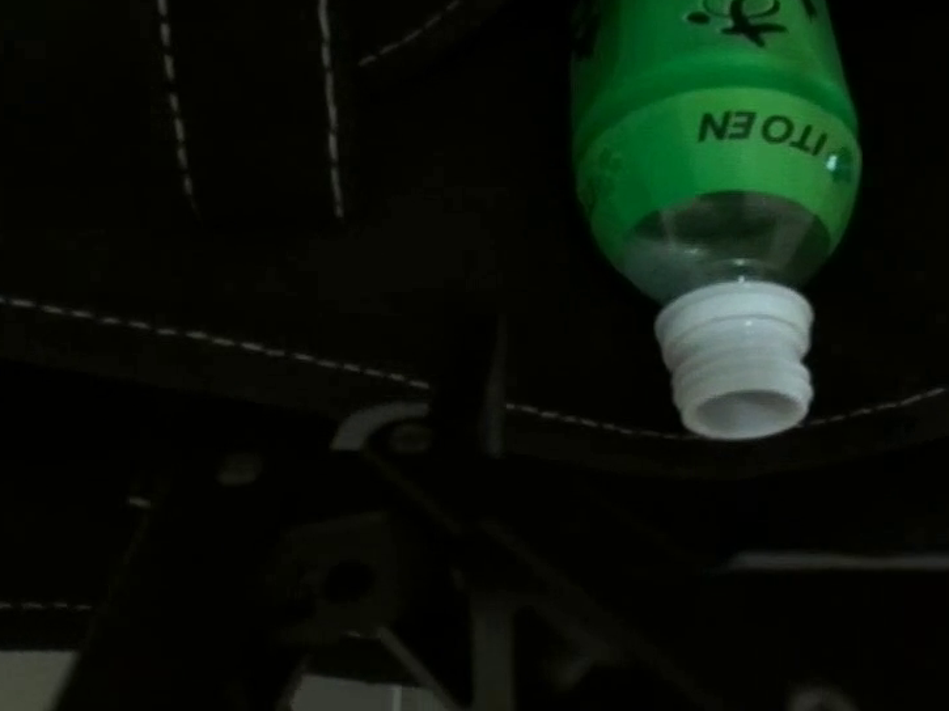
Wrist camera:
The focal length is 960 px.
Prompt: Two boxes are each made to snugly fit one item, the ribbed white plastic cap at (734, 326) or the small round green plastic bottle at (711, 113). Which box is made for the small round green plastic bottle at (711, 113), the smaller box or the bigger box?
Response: The bigger box

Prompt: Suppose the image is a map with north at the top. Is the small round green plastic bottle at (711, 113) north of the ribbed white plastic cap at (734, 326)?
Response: Yes

